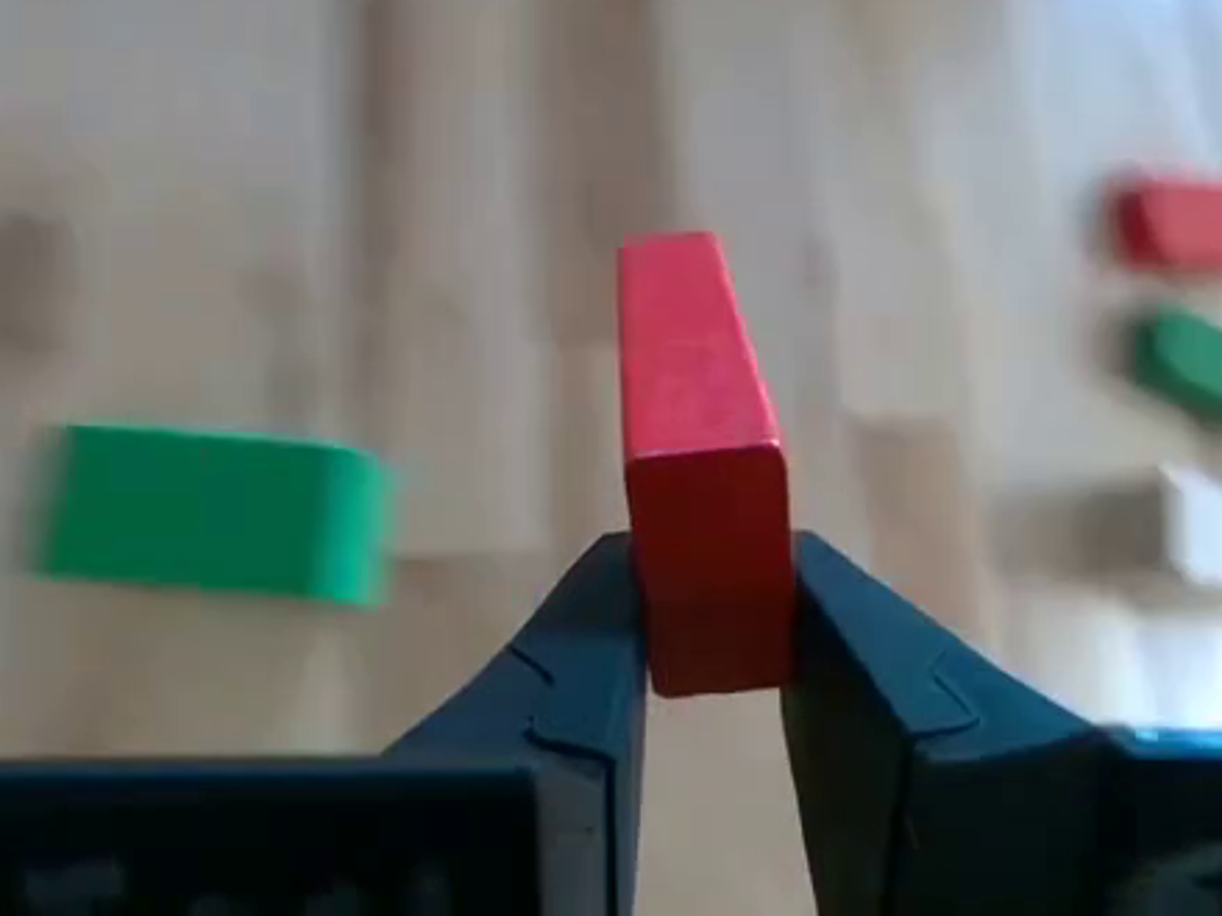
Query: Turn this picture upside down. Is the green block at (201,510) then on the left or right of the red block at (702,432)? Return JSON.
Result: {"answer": "right"}
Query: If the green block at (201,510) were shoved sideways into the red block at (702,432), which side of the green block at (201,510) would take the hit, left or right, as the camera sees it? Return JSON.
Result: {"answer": "right"}
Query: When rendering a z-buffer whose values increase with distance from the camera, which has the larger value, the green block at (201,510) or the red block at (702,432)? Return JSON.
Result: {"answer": "the green block"}
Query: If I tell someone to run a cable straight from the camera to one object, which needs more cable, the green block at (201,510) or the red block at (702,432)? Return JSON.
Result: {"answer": "the green block"}
